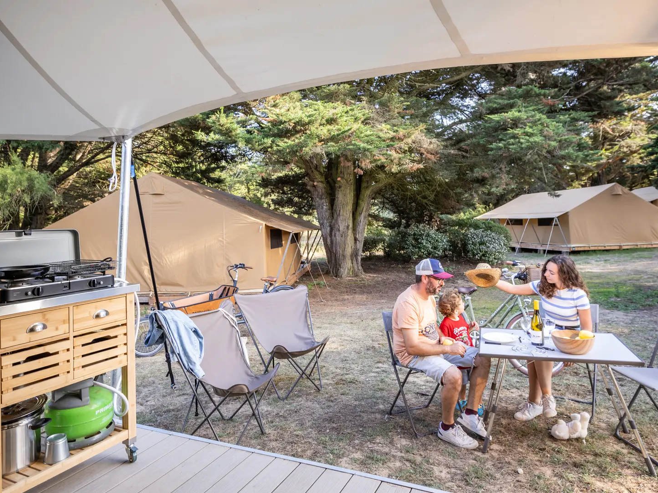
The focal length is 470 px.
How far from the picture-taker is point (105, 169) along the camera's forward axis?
13.3 m

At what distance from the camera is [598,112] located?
1212 centimetres

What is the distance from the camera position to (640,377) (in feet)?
9.21

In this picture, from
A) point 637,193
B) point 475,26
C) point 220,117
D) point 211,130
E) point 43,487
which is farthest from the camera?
point 637,193

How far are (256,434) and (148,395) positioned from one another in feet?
4.20

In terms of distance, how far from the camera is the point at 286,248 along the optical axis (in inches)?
341

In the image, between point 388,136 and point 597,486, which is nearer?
point 597,486

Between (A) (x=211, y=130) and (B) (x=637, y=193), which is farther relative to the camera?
(B) (x=637, y=193)

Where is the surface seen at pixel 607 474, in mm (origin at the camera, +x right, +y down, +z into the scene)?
(1478, 1215, 2468)

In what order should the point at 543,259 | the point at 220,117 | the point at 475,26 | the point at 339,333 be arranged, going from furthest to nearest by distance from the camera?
1. the point at 543,259
2. the point at 220,117
3. the point at 339,333
4. the point at 475,26

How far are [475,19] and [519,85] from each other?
9.18 metres

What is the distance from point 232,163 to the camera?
11.9 metres

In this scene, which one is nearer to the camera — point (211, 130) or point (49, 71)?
point (49, 71)

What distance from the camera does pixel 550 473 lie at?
250 centimetres

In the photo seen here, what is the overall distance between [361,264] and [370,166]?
469 centimetres

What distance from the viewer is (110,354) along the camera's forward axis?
7.15 feet

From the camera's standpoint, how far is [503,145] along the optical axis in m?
8.03

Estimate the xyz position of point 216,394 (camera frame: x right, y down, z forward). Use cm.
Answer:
(-70, 93, 294)

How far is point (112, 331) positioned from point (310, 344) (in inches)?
79.9

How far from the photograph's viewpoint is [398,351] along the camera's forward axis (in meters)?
3.11

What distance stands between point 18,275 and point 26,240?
420 millimetres

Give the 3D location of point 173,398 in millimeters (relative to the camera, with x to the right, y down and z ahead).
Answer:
(-1246, 1221, 3772)

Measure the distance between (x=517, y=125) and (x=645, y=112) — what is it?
10.9 metres
